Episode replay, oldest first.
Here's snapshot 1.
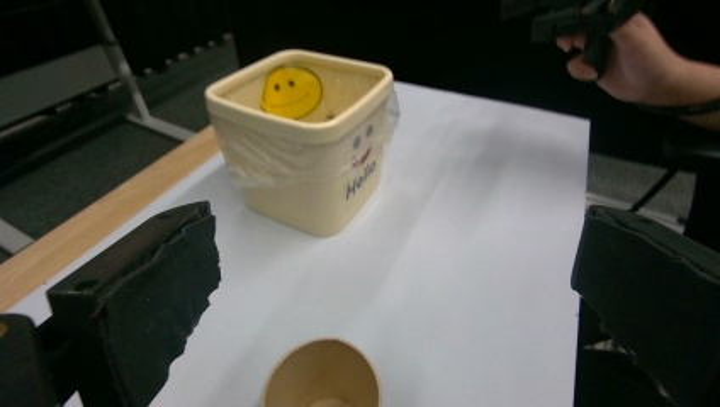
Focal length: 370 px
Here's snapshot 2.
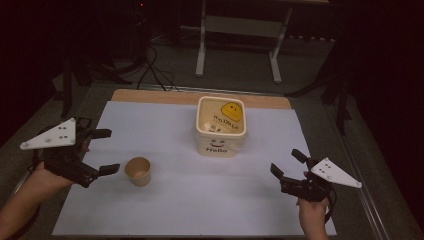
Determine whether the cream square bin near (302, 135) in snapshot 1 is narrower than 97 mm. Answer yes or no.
No
